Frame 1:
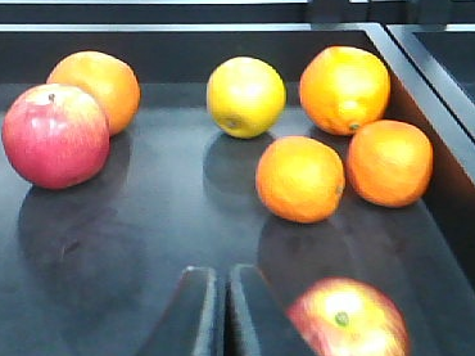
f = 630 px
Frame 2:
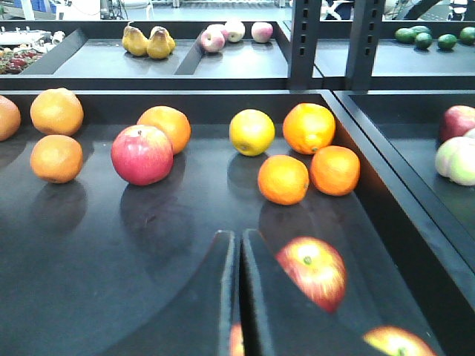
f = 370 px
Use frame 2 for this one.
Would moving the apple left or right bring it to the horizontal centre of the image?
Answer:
Right.
